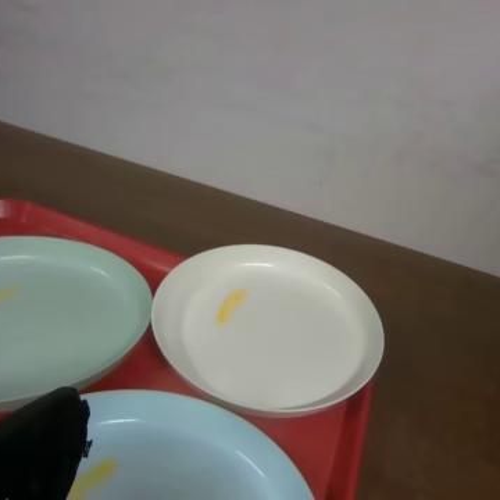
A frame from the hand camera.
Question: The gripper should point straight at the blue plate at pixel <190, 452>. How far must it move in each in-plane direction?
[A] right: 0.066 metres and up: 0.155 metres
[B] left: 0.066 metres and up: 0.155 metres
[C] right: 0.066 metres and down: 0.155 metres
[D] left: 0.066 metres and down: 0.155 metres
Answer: [D] left: 0.066 metres and down: 0.155 metres

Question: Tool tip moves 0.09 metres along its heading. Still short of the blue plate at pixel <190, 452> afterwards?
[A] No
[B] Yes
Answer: [B] Yes

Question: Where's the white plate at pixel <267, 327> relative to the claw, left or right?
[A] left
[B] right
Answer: [A] left

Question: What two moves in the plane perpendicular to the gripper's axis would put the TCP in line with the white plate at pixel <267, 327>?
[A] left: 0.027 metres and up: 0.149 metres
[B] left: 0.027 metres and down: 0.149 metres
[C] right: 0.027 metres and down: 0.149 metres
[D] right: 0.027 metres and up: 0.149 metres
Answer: [B] left: 0.027 metres and down: 0.149 metres

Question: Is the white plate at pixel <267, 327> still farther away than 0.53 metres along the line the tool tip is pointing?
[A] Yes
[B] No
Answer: [B] No

